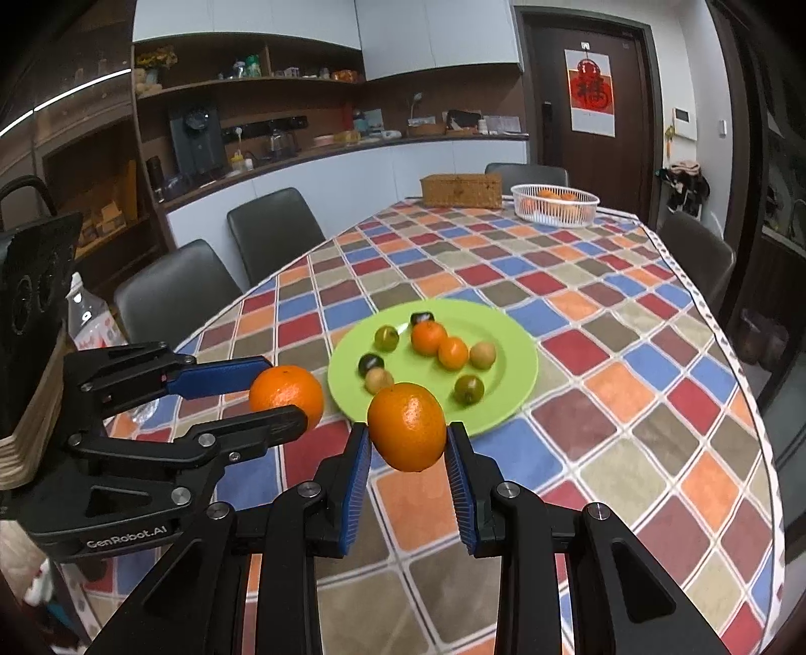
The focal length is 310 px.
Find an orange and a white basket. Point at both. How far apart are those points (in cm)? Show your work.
Orange: pixel (404, 417), depth: about 10.9 cm
White basket: pixel (578, 212), depth: about 67.0 cm
Difference in the image plane: about 58.4 cm
Depth difference = 67.0 - 10.9 = 56.1 cm
Total distance = sqrt(difference in the image plane^2 + depth difference^2) = sqrt(58.4^2 + 56.1^2) = 81.0 cm
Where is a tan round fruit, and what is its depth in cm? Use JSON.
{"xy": [482, 353], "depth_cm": 30.7}
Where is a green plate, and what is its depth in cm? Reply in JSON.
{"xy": [510, 378], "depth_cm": 28.8}
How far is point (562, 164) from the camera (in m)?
1.766
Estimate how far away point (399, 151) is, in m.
1.780
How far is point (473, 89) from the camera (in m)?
1.532
